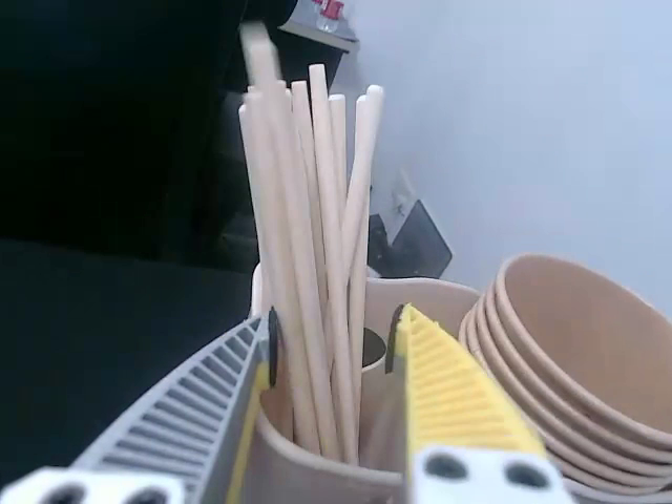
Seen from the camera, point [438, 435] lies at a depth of 0.083 m.
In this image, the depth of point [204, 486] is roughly 0.076 m.
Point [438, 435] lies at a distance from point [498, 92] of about 0.928 m.
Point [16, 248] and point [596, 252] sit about 0.718 m from each other.
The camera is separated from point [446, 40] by 1.044 m.
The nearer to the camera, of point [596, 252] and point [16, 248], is point [16, 248].
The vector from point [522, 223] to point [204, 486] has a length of 0.839 m.
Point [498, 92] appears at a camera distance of 0.899 m.
